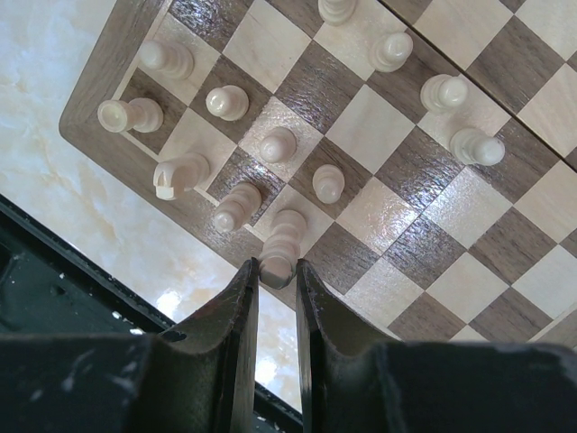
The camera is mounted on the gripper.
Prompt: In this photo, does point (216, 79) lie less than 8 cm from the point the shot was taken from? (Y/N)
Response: N

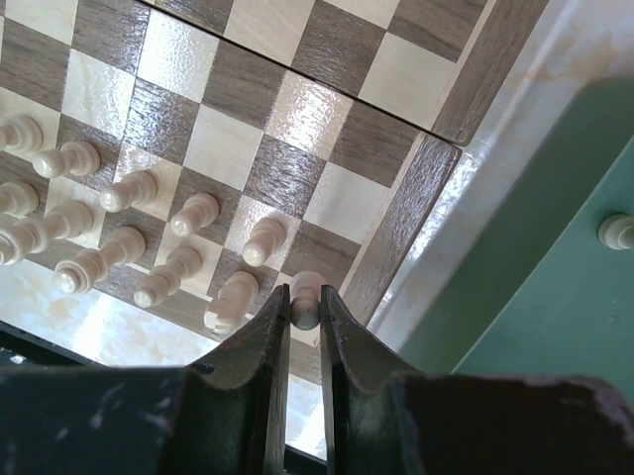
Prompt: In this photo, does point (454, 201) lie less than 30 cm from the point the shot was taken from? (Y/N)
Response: Y

